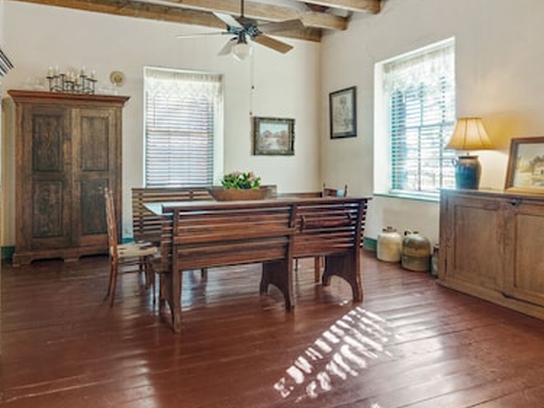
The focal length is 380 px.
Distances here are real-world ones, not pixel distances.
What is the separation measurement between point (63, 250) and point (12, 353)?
6.80 feet

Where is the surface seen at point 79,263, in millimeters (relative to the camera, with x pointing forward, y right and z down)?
(4177, -2201, 670)

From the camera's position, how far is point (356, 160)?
221 inches

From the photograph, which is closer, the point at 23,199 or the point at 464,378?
the point at 464,378

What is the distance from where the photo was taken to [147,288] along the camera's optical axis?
3554 mm

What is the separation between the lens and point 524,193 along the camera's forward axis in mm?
3497

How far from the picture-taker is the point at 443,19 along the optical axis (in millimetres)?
4305

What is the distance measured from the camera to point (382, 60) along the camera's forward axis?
16.6 feet

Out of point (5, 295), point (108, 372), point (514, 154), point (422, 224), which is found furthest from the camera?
point (422, 224)

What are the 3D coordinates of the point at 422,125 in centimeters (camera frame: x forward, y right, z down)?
(482, 175, -96)

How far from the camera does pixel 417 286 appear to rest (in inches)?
158

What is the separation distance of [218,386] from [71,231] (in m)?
2.95

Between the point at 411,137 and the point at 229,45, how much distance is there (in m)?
2.60

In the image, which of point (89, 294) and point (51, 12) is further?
point (51, 12)

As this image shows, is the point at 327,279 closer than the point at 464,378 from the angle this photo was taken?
No

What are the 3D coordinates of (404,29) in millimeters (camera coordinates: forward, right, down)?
(4750, 1565, -2130)

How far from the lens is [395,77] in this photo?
502 centimetres

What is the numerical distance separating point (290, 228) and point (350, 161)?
2.84m

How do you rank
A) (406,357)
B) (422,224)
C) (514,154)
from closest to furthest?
(406,357), (514,154), (422,224)

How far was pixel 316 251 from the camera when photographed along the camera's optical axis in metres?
3.36

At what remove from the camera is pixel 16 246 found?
3952mm

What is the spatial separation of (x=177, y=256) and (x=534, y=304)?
2761 millimetres

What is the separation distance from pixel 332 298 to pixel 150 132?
10.4ft
